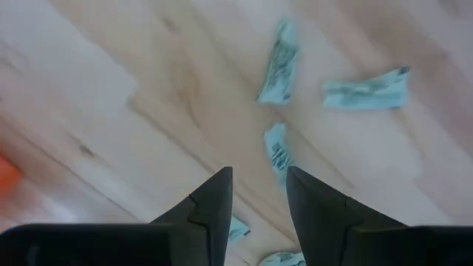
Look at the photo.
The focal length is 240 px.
How long is the pale green packet near (276, 91) from one end to the other?
6 centimetres

Camera-to-pale green packet near (276, 91) range?
16 centimetres

Is the breadth of the pale green packet near (276, 91) smaller than 0.8 centimetres? (yes/no)
no

